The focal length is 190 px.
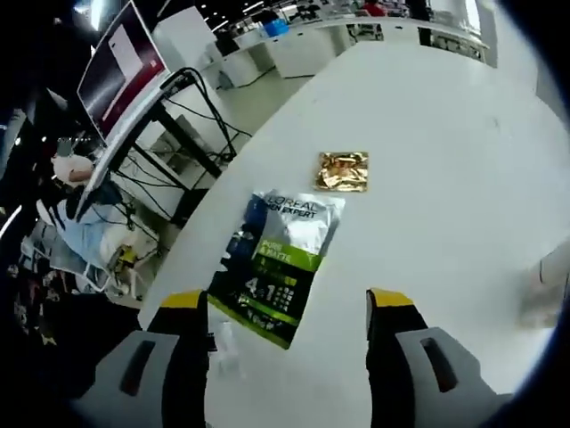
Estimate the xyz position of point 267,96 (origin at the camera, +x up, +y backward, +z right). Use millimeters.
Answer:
(1493, -2137, -248)

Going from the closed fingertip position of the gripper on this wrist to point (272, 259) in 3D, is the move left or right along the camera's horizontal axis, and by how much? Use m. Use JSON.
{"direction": "left", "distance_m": 0.026}

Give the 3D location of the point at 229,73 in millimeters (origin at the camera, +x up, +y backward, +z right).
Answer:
(2514, -2665, -1048)

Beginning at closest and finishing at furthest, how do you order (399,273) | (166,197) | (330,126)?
(399,273) → (330,126) → (166,197)

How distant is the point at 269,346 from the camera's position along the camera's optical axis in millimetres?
142

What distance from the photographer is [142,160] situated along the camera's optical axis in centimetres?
106.0

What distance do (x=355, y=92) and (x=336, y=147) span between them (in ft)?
0.550

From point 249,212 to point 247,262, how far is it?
6.2 centimetres

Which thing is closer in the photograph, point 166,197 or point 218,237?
point 218,237

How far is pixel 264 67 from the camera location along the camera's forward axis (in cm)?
270.0

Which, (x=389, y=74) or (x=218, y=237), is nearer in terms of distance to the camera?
(x=218, y=237)

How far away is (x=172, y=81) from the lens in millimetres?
209

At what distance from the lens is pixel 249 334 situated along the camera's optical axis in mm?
153

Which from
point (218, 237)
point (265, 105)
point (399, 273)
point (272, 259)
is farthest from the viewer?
point (265, 105)

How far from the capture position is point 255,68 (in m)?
2.628

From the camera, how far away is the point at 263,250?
0.195 metres

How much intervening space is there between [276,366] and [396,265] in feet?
0.467

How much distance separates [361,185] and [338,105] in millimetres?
181

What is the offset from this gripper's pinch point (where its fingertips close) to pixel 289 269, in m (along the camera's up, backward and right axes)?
(-0.001, -0.046, -0.008)

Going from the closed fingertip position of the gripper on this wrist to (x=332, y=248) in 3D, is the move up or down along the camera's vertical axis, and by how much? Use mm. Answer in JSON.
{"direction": "up", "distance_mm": 20}

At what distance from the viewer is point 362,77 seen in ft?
1.048

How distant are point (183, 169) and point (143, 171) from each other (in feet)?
2.382

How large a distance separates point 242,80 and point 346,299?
3.616 meters

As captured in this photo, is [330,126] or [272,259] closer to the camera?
[272,259]

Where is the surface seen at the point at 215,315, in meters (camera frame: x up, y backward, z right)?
(-0.115, -0.175, -0.078)

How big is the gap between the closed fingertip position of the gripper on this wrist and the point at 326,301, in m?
0.039

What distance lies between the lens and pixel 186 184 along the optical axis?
1.645m
